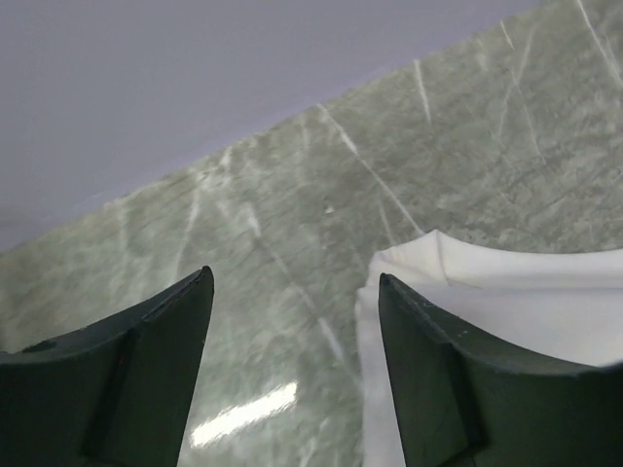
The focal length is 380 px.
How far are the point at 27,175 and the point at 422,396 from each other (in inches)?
12.47

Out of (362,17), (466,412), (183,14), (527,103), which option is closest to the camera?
(466,412)

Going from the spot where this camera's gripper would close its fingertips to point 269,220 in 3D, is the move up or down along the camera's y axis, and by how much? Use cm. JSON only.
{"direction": "up", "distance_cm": 3.0}

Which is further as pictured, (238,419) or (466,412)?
(238,419)

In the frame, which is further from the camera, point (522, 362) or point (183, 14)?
point (183, 14)

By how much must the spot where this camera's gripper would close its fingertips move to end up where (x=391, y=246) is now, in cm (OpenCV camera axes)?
(6.6, -1.0, 13.1)

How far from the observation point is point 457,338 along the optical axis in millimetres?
85

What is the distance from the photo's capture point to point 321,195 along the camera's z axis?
0.987ft

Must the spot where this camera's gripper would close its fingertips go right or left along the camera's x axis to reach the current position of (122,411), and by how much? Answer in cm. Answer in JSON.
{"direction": "left", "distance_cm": 3.4}

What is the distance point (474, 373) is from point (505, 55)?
1.098 ft

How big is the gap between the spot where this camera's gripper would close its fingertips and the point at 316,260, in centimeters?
13.6

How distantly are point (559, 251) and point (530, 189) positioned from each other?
0.161 ft

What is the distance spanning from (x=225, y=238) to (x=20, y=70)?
0.163 meters

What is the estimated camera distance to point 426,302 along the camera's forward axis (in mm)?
112

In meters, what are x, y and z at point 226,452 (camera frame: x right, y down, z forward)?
(-0.056, 0.146, 0.254)

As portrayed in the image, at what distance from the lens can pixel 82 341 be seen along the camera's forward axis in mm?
79

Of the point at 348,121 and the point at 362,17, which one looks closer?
the point at 362,17

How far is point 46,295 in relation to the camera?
1.017ft

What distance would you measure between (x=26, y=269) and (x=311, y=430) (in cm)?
27.1

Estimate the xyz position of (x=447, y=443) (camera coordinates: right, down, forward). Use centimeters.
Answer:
(2.8, 4.2, 7.6)

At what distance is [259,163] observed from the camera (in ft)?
1.043

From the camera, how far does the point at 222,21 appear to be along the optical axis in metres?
0.238

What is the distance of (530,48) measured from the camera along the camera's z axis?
1.029 ft

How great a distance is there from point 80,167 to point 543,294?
1.156 feet

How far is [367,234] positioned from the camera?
28.5cm

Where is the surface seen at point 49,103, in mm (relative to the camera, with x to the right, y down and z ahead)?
(-167, -85, 240)

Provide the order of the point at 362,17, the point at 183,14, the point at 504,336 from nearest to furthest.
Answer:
the point at 183,14, the point at 504,336, the point at 362,17
